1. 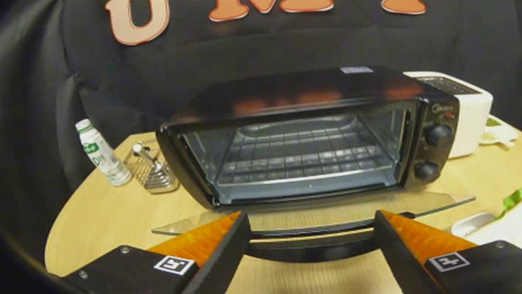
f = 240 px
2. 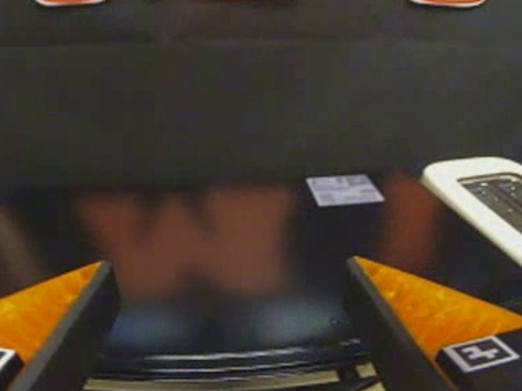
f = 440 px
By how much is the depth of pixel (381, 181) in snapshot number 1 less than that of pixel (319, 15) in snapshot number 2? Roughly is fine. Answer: 9 in.
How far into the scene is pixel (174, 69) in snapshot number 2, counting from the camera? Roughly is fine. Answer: 23 in.
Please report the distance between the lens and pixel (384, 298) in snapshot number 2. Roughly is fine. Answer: 5 in.
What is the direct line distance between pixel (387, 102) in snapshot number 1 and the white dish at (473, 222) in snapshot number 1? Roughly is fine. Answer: 8 in.
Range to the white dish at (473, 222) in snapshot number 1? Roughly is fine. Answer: 8 in.
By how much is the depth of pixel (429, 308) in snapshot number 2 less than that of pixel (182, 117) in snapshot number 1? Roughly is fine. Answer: 6 in.
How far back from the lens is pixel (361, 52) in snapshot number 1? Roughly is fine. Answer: 24 in.
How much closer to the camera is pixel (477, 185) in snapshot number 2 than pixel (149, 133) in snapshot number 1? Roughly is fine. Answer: 18 in.
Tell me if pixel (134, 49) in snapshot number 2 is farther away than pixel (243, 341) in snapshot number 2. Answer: Yep.
